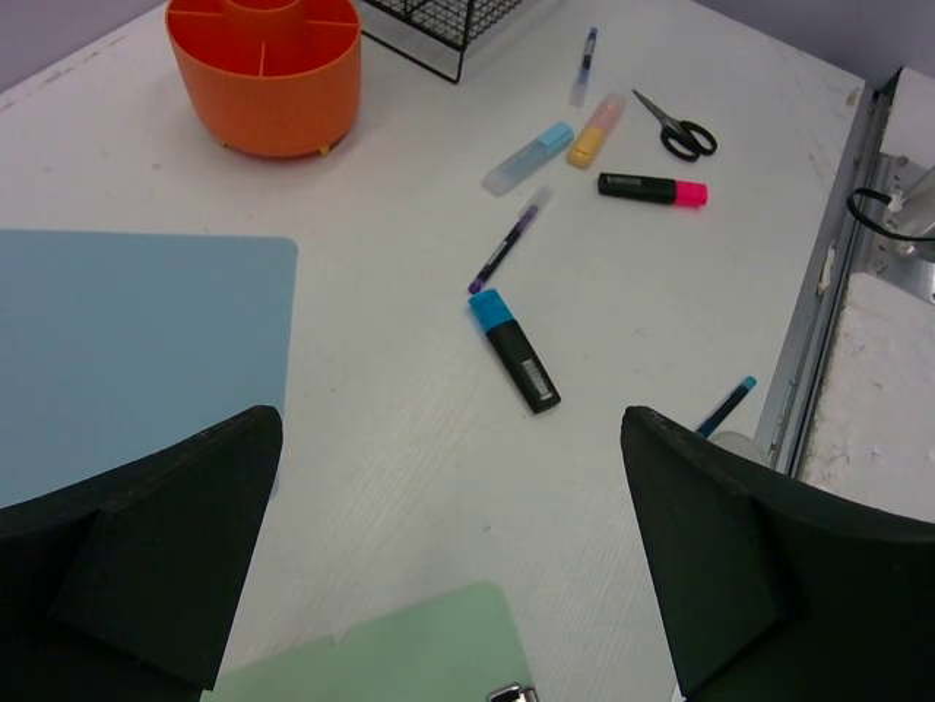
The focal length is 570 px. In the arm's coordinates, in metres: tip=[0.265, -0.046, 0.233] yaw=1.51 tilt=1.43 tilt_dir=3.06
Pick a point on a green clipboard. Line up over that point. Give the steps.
Green clipboard: at (453, 650)
Spot straight below the gripper: (411, 582)
Offset right in the picture ≈ 0.027 m
Offset up in the picture ≈ -0.037 m
Picture right, in the arm's axes = (cos(yaw), sin(yaw)) = (cos(1.51), sin(1.51)) = (0.061, 0.998)
Picture up, in the arm's axes = (-sin(yaw), cos(yaw)) = (-0.998, 0.061)
Move = offset right × picture right + offset up × picture up = 0.027 × (0.061, 0.998) + (-0.037) × (-0.998, 0.061) = (0.039, 0.025) m
New position = tip + move = (0.265, -0.046) + (0.039, 0.025) = (0.304, -0.021) m
Distance to move = √(0.039² + 0.025²) = 0.046 m
Lined up already (within 0.02 m)? 0.046 ≥ 0.02, so no
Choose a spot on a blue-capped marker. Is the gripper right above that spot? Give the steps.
Blue-capped marker: at (520, 361)
Spot straight below the gripper: (411, 582)
Offset right in the picture ≈ 0.073 m
Offset up in the picture ≈ 0.154 m
Picture right, in the arm's axes = (cos(yaw), sin(yaw)) = (cos(1.51), sin(1.51)) = (0.061, 0.998)
Picture up, in the arm's axes = (-sin(yaw), cos(yaw)) = (-0.998, 0.061)
Move = offset right × picture right + offset up × picture up = 0.073 × (0.061, 0.998) + 0.154 × (-0.998, 0.061) = (-0.149, 0.082) m
New position = tip + move = (0.265, -0.046) + (-0.149, 0.082) = (0.116, 0.036) m
Distance to move = √((-0.149)² + 0.082²) = 0.170 m
Lined up (within 0.02 m)? 0.170 ≥ 0.02, so no
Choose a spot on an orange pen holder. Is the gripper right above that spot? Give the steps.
Orange pen holder: at (271, 66)
Spot straight below the gripper: (411, 582)
Offset right in the picture ≈ -0.134 m
Offset up in the picture ≈ 0.367 m
Picture right, in the arm's axes = (cos(yaw), sin(yaw)) = (cos(1.51), sin(1.51)) = (0.061, 0.998)
Picture up, in the arm's axes = (-sin(yaw), cos(yaw)) = (-0.998, 0.061)
Move = offset right × picture right + offset up × picture up = -0.134 × (0.061, 0.998) + 0.367 × (-0.998, 0.061) = (-0.374, -0.111) m
New position = tip + move = (0.265, -0.046) + (-0.374, -0.111) = (-0.109, -0.157) m
Distance to move = √((-0.374)² + (-0.111)²) = 0.390 m
Lined up (within 0.02 m)? 0.390 ≥ 0.02, so no
